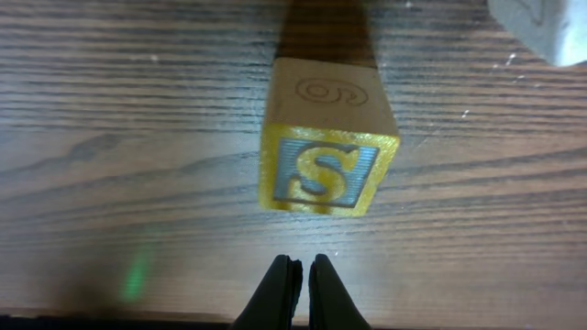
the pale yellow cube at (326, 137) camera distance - 66 millimetres
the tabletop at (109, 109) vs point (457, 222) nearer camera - the tabletop at (109, 109)
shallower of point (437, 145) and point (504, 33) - point (504, 33)
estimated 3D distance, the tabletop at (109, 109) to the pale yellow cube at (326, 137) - 77 millimetres
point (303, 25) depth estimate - 77 millimetres
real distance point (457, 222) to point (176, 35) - 135 millimetres
